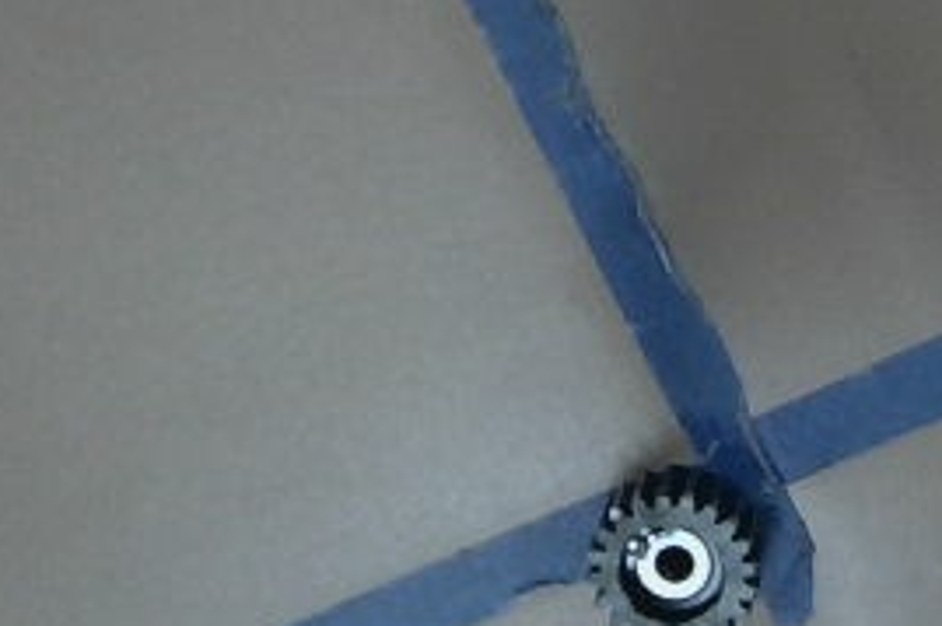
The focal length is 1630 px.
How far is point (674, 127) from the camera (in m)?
0.204
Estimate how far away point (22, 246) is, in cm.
22.0
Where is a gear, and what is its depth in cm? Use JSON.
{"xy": [674, 568], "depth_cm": 21.0}
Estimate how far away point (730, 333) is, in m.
0.208
